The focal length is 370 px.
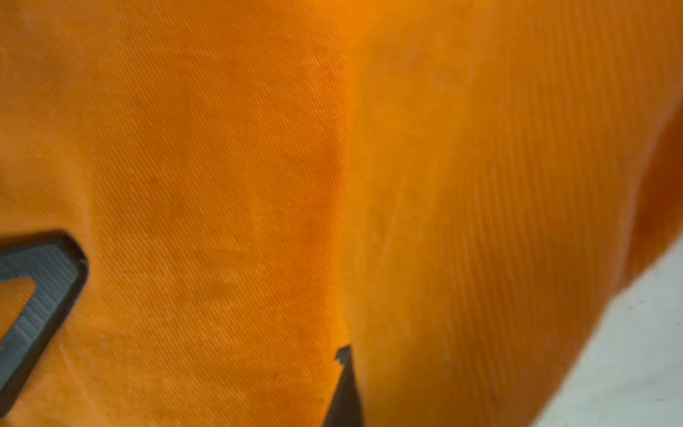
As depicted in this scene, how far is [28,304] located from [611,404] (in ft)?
1.009

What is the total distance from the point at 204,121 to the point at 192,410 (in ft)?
0.318

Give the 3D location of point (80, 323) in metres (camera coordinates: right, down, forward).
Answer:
(-0.095, 0.037, 0.160)

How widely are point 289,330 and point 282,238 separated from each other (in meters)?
0.031

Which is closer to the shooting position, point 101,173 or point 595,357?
point 101,173

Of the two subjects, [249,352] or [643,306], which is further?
[643,306]

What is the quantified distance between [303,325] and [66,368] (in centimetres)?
9.6

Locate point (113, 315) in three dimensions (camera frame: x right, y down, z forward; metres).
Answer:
(-0.081, 0.033, 0.153)

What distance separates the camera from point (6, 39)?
5.82 inches

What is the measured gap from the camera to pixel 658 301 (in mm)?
202

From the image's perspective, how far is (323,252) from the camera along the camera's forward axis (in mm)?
138

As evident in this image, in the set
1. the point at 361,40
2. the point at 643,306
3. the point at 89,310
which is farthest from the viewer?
the point at 643,306

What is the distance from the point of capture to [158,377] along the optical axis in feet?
0.500

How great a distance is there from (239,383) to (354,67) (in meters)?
0.113

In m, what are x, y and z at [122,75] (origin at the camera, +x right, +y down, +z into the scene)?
(-0.077, -0.047, 0.140)

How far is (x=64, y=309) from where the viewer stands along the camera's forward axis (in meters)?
0.154

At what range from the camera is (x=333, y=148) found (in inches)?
5.34

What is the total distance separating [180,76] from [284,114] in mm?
39

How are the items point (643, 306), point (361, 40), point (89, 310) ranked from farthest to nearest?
1. point (643, 306)
2. point (89, 310)
3. point (361, 40)

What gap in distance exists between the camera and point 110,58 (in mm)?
141

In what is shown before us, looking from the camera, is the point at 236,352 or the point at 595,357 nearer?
the point at 236,352

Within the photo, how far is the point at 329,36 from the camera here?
0.434 ft

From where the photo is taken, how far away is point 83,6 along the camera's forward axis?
0.143 meters
